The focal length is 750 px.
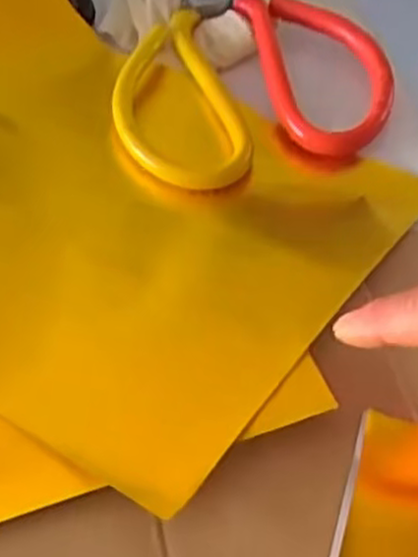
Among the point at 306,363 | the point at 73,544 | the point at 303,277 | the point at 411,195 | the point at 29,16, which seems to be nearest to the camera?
the point at 73,544

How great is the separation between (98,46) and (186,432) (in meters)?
0.220

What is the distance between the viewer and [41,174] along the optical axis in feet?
1.071

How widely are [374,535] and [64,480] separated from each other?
4.11 inches

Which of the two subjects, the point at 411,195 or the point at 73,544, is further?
the point at 411,195

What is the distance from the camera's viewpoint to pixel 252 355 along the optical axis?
0.274 meters

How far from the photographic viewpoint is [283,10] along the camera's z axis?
39.1 cm

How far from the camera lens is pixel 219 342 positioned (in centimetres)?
28.0

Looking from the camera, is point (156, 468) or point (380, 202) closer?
point (156, 468)

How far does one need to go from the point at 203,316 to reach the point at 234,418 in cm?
4.8

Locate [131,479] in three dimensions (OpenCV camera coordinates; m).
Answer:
(-0.025, 0.065, 0.234)

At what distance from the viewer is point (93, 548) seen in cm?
23.2

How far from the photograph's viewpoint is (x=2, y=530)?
233 mm

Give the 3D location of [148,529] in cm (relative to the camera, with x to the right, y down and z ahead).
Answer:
(-2.0, 8.2, 23.5)

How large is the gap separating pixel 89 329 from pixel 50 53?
14.8cm

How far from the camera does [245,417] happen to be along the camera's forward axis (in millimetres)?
255

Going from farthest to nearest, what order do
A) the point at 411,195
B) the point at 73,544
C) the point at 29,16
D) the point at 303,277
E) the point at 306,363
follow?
the point at 29,16 > the point at 411,195 > the point at 303,277 > the point at 306,363 > the point at 73,544

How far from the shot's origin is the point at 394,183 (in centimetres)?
33.8

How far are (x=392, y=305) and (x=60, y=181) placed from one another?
0.153 m

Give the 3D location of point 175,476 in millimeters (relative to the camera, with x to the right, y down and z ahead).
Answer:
(-11, 64, 236)

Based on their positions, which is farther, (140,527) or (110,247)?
(110,247)

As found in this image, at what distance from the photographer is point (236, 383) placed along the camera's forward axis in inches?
10.46

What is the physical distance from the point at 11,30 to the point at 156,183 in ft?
0.328
